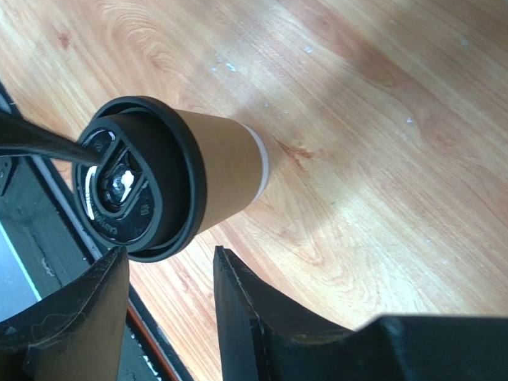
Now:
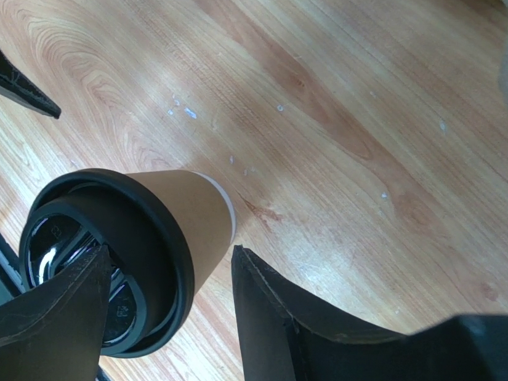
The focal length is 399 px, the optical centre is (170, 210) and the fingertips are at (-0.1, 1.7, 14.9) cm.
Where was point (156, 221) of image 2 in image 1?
[181, 143]
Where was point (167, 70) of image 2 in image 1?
[210, 31]
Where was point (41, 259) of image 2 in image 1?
[87, 171]
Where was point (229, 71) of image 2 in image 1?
[263, 23]
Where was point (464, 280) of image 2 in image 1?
[497, 201]
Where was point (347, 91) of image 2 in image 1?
[369, 23]
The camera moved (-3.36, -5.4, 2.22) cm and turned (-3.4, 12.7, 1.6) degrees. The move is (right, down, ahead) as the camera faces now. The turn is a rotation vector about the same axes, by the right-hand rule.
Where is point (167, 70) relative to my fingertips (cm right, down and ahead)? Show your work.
In image 1: (210, 31)
Lens distortion: small
Without the rotation = (210, 31) rotated by (3.4, -12.7, -1.6) degrees = (115, 1)
Shift in y = 1 - 70 = -69 px
Pixels from centre = 1 - 210 = -209 px
Depth = (focal length * move down - pixels from centre * move ahead) / shift = (399 * (-5.4) - (-209) * 2.22) / (-69) = (-2154.6 - (-463.98)) / (-69) = -1690.62 / (-69) = 24.5 cm
Right of the camera = (x - centre x) * depth / focal length = (167 - 170) * 24.5 / 399 = -0.2 cm
Down from the camera = (y - centre y) * depth / focal length = (70 - 210) * 24.5 / 399 = -8.6 cm
Offset = (right, down, depth) - fingertips = (-0.2, -8.6, 24.5) - (-0.1, 1.7, 14.9) = (-0.1, -10.3, 9.6) cm
Would the fingertips close on that exact spot? no
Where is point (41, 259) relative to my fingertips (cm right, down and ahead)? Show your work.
In image 1: (87, 171)
Lens distortion: small
Without the rotation = (87, 171) rotated by (3.4, -12.7, -1.6) degrees = (-14, 147)
Shift in y = 147 - 259 = -112 px
Pixels from centre = 147 - 210 = -63 px
Depth = (focal length * move down - pixels from centre * move ahead) / shift = (399 * (-5.4) - (-63) * 2.22) / (-112) = (-2154.6 - (-139.86)) / (-112) = -2014.74 / (-112) = 18.0 cm
Right of the camera = (x - centre x) * depth / focal length = (41 - 170) * 18.0 / 399 = -5.8 cm
Down from the camera = (y - centre y) * depth / focal length = (259 - 210) * 18.0 / 399 = 2.2 cm
Offset = (right, down, depth) - fingertips = (-5.8, 2.2, 18.0) - (-0.1, 1.7, 14.9) = (-5.7, 0.5, 3.1) cm
Would the fingertips close on that exact spot? no
